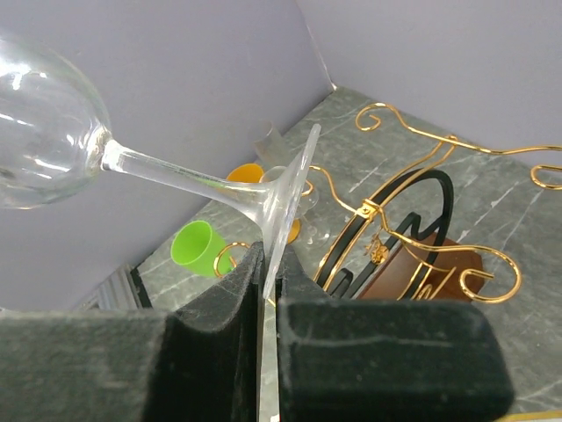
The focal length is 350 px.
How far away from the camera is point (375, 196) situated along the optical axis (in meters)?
0.329

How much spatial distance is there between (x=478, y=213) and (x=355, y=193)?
226 mm

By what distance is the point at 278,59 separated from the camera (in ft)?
2.688

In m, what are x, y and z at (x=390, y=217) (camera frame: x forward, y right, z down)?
(0.639, 0.190, 0.017)

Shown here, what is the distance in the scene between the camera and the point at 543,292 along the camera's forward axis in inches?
18.68

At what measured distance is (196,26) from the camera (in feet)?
2.247

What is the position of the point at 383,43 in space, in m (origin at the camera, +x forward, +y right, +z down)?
(0.658, 0.184, -0.316)

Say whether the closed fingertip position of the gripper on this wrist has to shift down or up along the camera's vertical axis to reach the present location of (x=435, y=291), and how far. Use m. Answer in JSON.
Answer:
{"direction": "down", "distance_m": 0.107}

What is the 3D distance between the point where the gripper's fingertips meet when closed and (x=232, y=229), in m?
0.656

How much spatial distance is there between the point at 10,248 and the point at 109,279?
22.7cm

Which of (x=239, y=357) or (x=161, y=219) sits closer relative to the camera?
(x=239, y=357)

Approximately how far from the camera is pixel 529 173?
0.573 meters

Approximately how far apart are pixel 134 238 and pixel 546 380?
0.839 metres

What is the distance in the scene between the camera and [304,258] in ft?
2.195

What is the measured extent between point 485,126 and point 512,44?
0.577 ft

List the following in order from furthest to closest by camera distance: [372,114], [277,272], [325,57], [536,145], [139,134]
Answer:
[325,57]
[372,114]
[139,134]
[536,145]
[277,272]

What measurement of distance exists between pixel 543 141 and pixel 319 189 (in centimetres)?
39.8

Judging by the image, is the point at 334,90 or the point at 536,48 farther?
the point at 334,90

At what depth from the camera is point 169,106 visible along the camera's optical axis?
738 mm

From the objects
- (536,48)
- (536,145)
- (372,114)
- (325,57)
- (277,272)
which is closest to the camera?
(277,272)

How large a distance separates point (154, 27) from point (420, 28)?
18.88 inches

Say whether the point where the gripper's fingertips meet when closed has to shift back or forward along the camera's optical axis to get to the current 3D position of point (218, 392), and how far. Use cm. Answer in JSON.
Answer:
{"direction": "back", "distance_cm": 10.9}

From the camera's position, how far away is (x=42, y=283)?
0.788 metres

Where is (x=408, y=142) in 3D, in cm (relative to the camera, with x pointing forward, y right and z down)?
(71.5, 25.1, -13.6)

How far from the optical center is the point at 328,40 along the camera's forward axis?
796 mm

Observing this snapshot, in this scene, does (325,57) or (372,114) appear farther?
(325,57)

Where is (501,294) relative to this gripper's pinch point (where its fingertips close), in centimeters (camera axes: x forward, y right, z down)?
(34.4, 31.3, 10.7)
